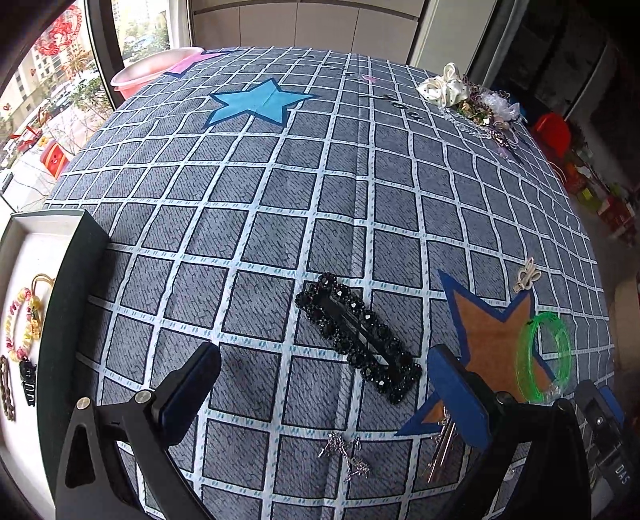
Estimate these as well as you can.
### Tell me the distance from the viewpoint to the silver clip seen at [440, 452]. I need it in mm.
101mm.

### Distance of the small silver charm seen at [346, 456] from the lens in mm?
102mm.

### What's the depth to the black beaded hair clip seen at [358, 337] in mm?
124mm.

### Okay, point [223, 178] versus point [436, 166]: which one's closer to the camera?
Point [223, 178].

